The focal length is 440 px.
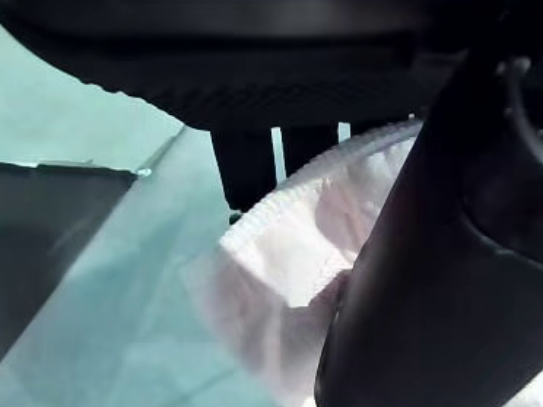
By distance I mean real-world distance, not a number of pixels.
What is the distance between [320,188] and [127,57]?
55mm

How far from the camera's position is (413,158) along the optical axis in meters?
0.06

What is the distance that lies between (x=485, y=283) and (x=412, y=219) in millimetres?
13

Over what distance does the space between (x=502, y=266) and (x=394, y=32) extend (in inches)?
1.23

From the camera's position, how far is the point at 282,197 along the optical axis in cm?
10.5

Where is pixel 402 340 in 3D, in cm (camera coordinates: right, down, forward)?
(1.9, 2.1, 6.3)

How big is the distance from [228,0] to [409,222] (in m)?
0.04

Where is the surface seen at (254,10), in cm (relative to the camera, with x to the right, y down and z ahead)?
(-0.2, -2.2, 5.5)

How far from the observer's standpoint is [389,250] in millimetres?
64

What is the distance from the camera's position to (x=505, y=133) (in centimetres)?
4.5

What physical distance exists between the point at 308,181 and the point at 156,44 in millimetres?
50

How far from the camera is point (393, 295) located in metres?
0.06

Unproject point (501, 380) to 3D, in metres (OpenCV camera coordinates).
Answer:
(0.033, 0.026, 0.058)

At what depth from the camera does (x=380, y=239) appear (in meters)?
0.07

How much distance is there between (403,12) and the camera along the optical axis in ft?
0.17

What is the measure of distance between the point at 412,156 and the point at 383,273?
0.02m

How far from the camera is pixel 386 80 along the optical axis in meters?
0.07

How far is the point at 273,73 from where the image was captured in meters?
0.07
